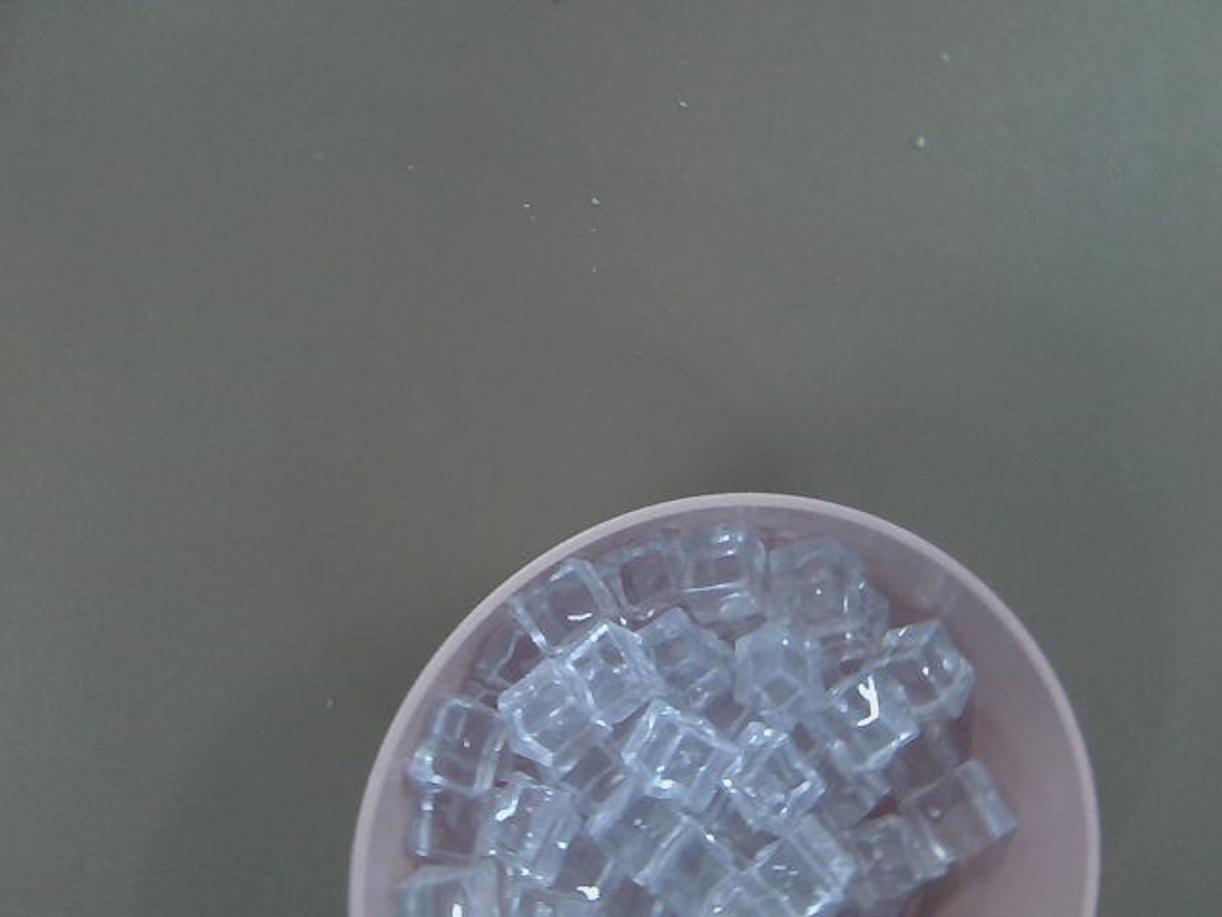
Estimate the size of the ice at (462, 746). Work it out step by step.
Real size ~ 2.4 cm
Edges: (445, 786), (482, 705)
Apparent size = sqrt((482 - 445)**2 + (786 - 705)**2) = 89 px
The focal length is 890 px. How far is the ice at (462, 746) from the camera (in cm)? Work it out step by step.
Distance = focal length * real size / apparent size = 890 * 2.4 / 89 = 24.0 cm
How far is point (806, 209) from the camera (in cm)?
33.3
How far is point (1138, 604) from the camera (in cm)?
34.8
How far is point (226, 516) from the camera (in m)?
0.310
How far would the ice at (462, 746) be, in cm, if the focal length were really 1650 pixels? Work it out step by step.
Distance = focal length * real size / apparent size = 1650 * 2.4 / 89 = 44.5 cm
